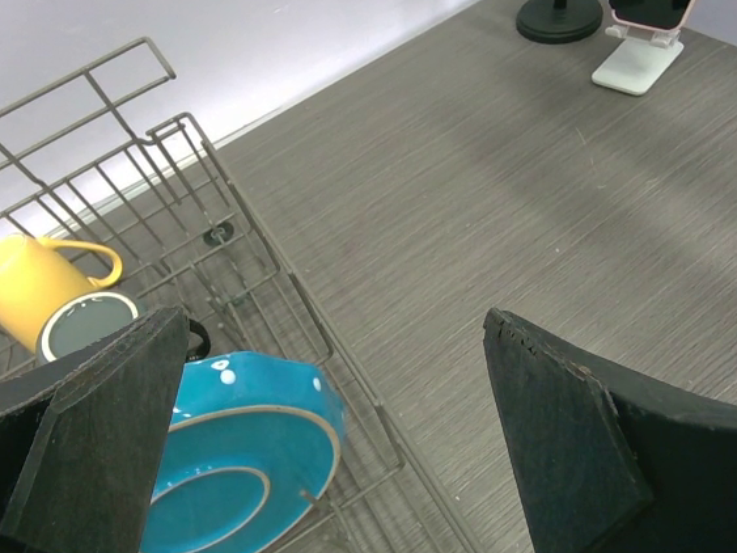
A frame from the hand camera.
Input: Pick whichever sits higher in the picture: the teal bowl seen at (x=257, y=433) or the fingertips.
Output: the fingertips
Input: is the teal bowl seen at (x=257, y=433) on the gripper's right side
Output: no
